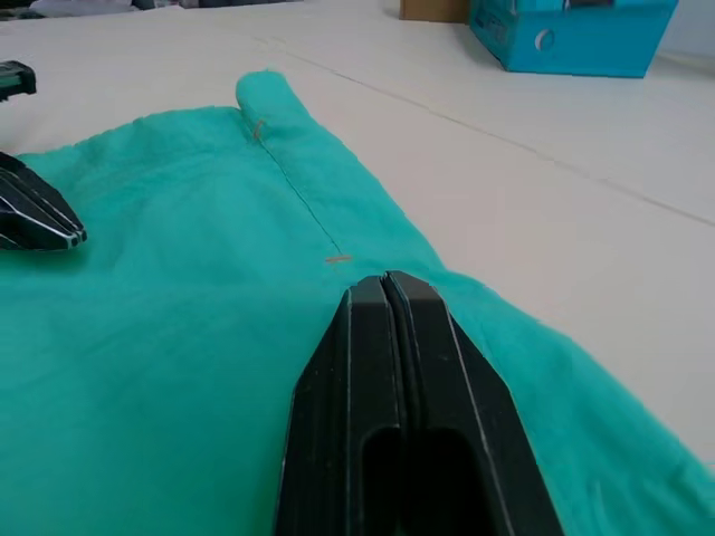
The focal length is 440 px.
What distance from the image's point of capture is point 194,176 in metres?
0.173

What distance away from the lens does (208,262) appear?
0.425ft

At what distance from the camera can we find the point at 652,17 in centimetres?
37.4

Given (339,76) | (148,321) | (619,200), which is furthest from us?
(339,76)

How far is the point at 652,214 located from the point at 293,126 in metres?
0.178

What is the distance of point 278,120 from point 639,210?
18.1 cm

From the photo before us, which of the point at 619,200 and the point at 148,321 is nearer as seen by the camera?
the point at 148,321

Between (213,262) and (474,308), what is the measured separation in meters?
0.075

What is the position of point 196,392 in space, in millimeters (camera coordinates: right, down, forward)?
(-33, 26, 89)

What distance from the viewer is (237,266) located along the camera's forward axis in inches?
4.97

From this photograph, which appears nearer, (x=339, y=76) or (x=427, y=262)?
(x=427, y=262)

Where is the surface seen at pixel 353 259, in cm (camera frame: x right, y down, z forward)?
(-0.1, -0.1, 12.8)

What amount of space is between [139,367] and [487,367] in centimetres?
7.4

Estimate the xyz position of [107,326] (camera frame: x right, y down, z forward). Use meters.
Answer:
(-0.062, 0.016, 0.109)

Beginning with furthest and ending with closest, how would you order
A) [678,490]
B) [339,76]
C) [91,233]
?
[339,76], [91,233], [678,490]

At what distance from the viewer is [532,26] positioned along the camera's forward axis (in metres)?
0.376

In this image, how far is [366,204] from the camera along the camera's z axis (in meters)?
0.151

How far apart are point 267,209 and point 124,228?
5.4 cm

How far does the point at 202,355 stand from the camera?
0.096 metres

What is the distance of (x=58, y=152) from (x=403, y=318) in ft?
0.667

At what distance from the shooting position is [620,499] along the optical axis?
0.072m

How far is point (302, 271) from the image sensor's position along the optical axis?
0.122 m

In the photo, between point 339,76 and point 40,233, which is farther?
point 339,76
